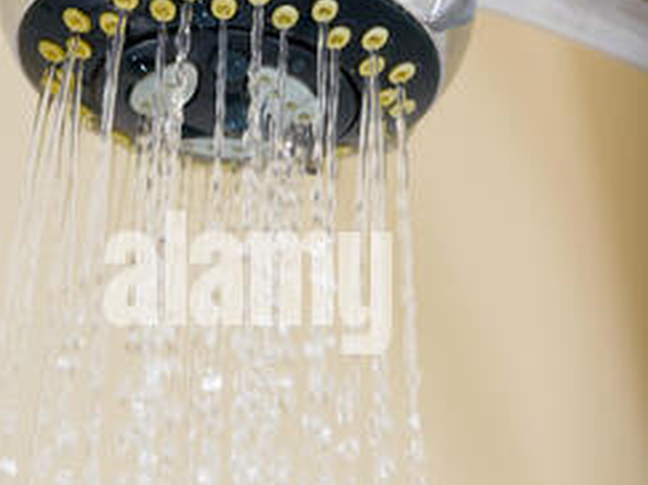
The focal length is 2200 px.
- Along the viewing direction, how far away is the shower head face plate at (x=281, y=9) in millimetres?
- 385 mm
